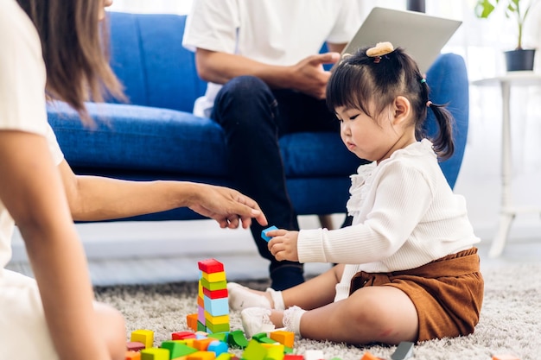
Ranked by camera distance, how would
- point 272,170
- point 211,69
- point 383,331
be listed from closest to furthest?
point 383,331 → point 272,170 → point 211,69

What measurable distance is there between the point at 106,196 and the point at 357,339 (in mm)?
463

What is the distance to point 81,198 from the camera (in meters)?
0.98

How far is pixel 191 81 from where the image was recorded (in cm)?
220

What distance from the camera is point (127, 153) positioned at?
156cm

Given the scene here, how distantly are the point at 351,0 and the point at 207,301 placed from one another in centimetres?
131

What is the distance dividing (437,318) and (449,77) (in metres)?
0.79

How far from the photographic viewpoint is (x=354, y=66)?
3.81ft

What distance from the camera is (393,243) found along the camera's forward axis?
1034mm

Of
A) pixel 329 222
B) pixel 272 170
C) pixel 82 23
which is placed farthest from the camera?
pixel 329 222

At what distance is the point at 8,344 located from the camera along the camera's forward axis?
627 millimetres

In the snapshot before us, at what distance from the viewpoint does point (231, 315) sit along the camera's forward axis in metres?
1.27

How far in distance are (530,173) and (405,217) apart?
199 centimetres

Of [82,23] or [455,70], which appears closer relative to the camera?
[82,23]

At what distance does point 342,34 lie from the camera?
6.77 ft

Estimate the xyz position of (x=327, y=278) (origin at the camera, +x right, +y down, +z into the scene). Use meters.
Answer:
(0.11, 0.20, 1.27)

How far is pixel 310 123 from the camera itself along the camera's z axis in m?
1.80

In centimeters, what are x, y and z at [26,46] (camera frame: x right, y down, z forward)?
(-21, -12, 56)

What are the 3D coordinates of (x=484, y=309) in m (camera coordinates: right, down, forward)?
(0.44, 0.27, 1.31)

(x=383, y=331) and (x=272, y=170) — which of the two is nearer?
(x=383, y=331)

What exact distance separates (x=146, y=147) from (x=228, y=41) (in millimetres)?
455

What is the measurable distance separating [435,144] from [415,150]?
0.72 ft

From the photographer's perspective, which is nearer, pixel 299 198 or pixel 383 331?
pixel 383 331
